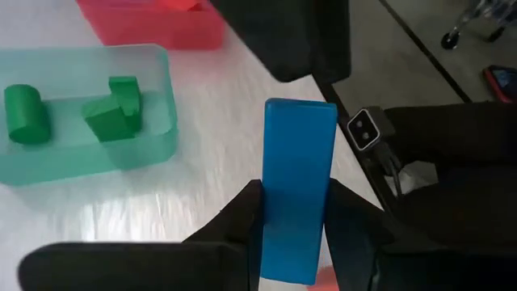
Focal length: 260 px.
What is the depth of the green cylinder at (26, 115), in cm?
28.6
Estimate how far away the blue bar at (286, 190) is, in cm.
8.8
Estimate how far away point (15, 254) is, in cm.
23.4
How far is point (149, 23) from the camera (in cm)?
34.8
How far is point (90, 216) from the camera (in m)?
0.259
